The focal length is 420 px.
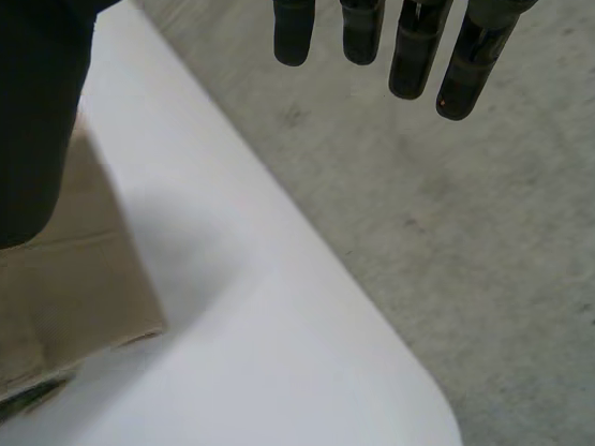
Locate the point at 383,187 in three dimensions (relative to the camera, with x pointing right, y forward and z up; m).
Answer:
(0.109, 0.547, 0.046)

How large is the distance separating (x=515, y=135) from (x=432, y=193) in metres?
0.114

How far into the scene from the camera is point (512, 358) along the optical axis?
1.848ft

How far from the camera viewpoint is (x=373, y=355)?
1.533ft

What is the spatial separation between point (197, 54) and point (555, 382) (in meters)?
0.634

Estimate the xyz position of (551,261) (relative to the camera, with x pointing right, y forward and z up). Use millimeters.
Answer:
(309, 527, -46)

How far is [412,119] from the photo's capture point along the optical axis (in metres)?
0.521

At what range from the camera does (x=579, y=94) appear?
481 mm

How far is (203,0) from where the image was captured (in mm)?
537

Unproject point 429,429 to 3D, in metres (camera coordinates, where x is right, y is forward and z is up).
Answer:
(0.141, 0.462, -0.221)

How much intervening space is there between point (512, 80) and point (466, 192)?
0.451 ft

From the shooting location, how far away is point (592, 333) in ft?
1.761

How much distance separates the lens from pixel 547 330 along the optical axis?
1.793ft

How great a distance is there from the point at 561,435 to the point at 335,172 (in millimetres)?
456

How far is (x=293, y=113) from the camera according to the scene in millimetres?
547

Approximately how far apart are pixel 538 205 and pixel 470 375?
0.242 meters

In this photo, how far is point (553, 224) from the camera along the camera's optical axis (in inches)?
20.37

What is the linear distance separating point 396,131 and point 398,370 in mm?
287
